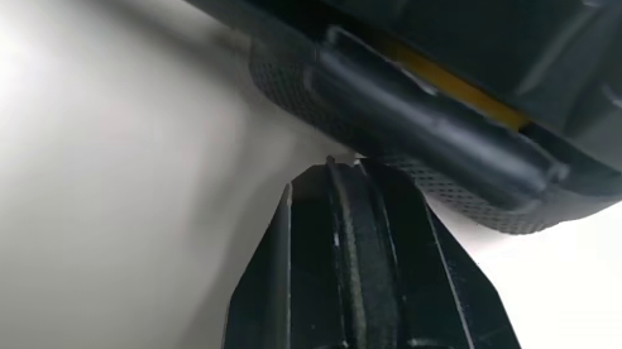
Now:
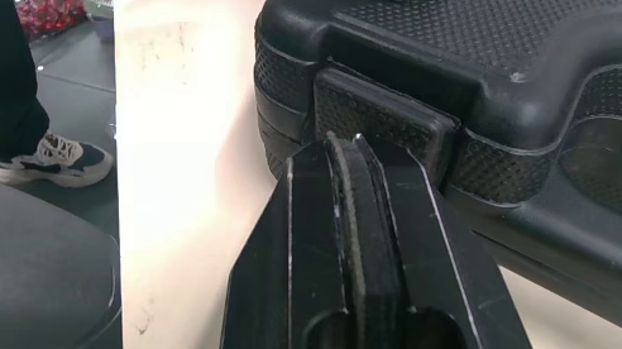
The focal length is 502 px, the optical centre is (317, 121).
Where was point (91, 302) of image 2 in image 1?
out of view
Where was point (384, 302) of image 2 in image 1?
on the gripper
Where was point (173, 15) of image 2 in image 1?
out of view
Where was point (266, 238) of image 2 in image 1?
on the gripper
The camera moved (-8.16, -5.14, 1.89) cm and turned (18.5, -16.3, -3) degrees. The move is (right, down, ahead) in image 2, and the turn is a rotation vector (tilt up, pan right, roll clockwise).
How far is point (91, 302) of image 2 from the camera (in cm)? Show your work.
Match in image 1: out of view, so can't triangulate
Depth ≈ 30.8 cm
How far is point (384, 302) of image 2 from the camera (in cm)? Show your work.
Match in image 1: it moves with the camera, so can't triangulate
Depth ≈ 5.7 cm
